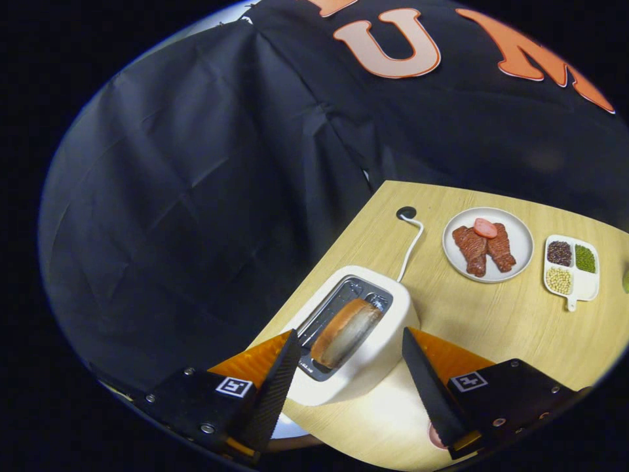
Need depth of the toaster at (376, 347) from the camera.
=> around 18.5cm
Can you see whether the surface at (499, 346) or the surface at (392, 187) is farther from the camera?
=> the surface at (392, 187)
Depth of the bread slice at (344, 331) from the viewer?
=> around 17.7cm
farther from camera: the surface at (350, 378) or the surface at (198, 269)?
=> the surface at (198, 269)
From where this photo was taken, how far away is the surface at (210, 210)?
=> around 64.8cm
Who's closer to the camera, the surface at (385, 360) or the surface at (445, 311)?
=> the surface at (385, 360)
